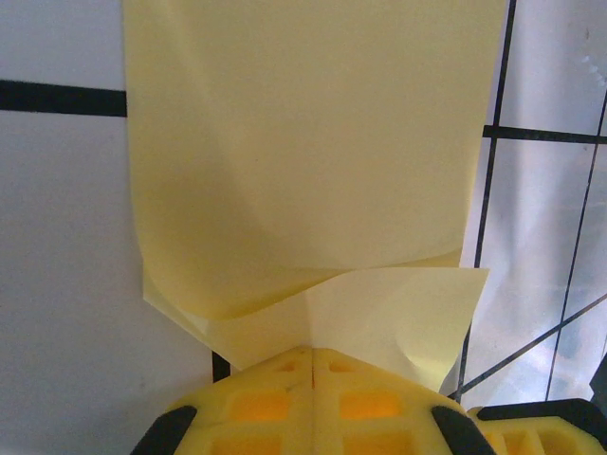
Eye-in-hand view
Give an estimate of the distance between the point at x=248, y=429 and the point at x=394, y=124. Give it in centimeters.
7.7 cm.
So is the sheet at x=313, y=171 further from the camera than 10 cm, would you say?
No.
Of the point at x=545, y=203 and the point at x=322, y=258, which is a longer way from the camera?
The point at x=545, y=203.
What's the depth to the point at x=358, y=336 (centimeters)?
10.3 cm.
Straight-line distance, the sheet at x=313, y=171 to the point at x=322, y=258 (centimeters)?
2.1 cm.
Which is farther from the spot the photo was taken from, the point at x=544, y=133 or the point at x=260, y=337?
The point at x=544, y=133.
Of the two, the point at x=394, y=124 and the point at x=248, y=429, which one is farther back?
The point at x=394, y=124.
